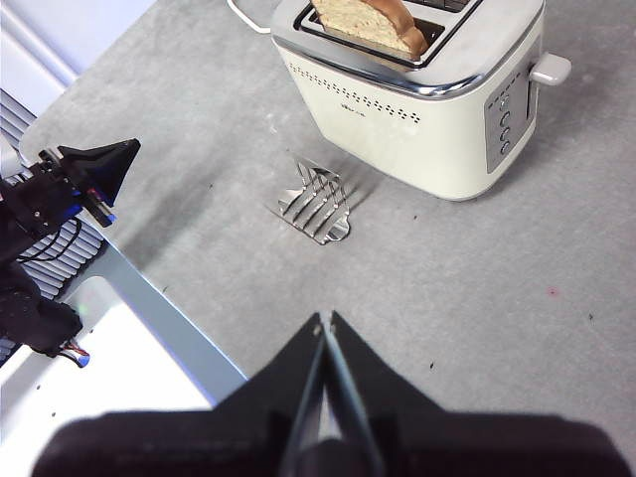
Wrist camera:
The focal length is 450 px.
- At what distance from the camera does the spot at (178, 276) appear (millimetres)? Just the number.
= 576
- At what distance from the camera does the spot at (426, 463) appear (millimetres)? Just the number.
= 53
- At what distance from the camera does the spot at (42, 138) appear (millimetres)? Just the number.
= 827
